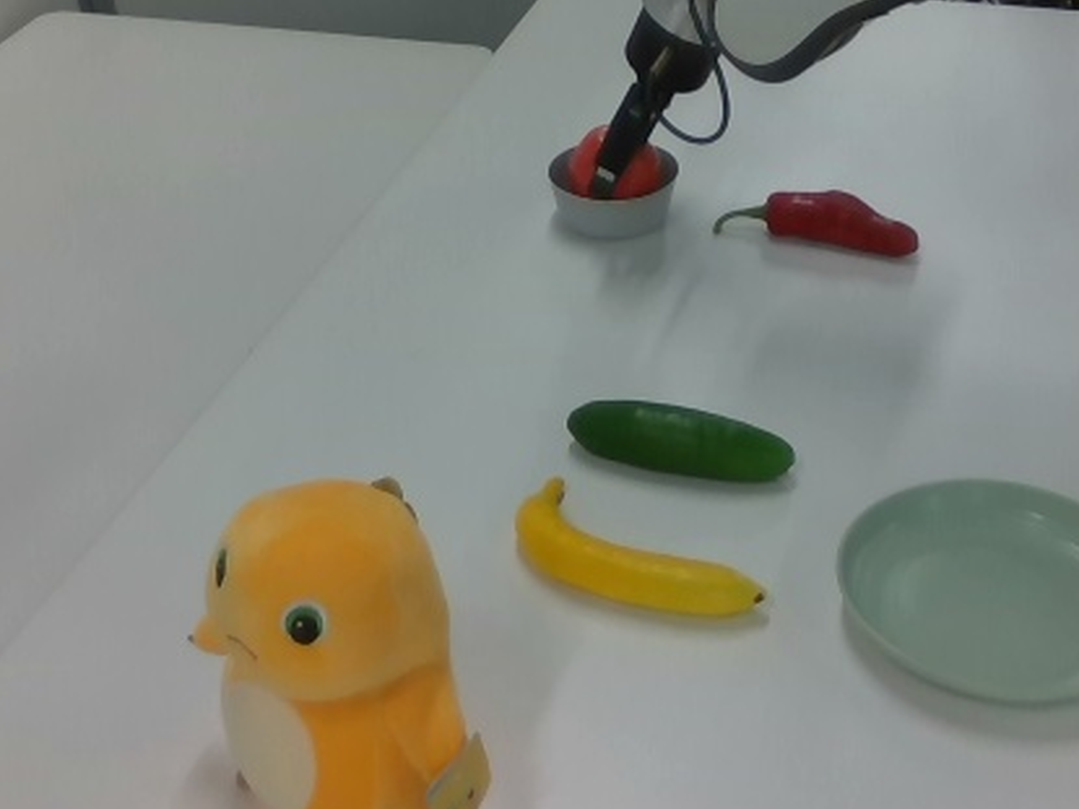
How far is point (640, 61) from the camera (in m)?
1.29
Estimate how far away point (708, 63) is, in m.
1.29
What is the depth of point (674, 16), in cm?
124.4
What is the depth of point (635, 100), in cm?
131.0
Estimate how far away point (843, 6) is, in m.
1.07
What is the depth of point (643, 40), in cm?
128.3
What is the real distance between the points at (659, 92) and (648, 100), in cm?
1.2
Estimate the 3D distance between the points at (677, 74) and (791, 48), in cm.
19.2
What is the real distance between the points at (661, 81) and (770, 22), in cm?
20.3
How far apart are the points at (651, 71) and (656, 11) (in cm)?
5.4
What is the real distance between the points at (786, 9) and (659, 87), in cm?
21.8
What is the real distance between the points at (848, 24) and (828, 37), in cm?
1.8
